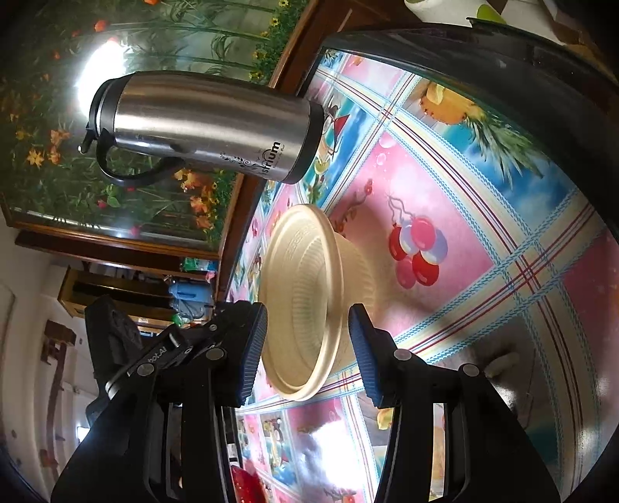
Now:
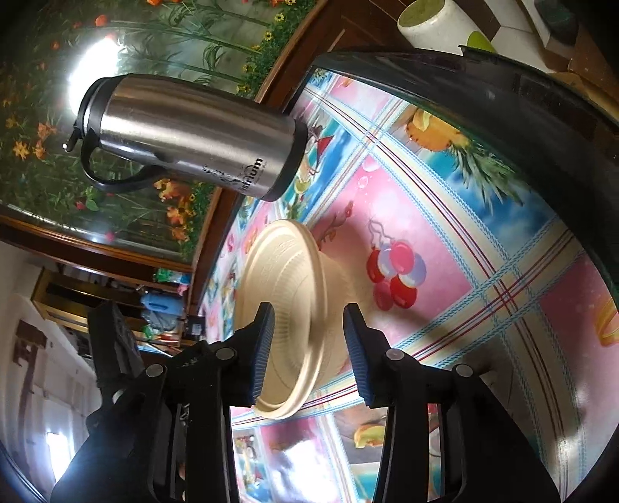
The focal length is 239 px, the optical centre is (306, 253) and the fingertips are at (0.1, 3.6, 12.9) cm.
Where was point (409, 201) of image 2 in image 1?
[427, 175]
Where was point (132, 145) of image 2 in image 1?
[148, 140]
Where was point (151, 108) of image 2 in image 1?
[162, 102]
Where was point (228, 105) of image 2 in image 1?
[240, 93]
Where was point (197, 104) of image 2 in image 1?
[209, 94]
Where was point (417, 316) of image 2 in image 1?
[440, 293]
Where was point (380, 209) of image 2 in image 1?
[400, 186]
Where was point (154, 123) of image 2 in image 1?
[167, 117]
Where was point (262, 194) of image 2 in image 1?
[282, 177]
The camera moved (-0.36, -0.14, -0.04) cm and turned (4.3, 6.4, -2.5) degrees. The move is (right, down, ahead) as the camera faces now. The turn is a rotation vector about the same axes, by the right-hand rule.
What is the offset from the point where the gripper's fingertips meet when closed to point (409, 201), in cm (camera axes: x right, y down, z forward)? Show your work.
Same point in image 1: (427, 175)
Lens distortion: too large to triangulate
Depth ≈ 13.9 cm
Right of the camera ≈ 6.5 cm
Down from the camera ≈ -3.3 cm
From the fingertips = (right, down, depth) - fingertips = (6.5, -3.3, 13.9) - (0.1, 3.6, 12.9) = (6.4, -6.9, 1.0) cm
Between the fingers? no
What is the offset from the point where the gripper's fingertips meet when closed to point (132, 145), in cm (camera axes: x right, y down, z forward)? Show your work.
Same point in image 1: (148, 140)
Lens distortion: too large to triangulate
Depth ≈ 20.0 cm
Right of the camera ≈ -20.1 cm
Down from the camera ≈ -12.4 cm
From the fingertips = (right, down, depth) - fingertips = (-20.1, -12.4, 20.0) - (0.1, 3.6, 12.9) = (-20.2, -16.0, 7.1) cm
Between the fingers? no
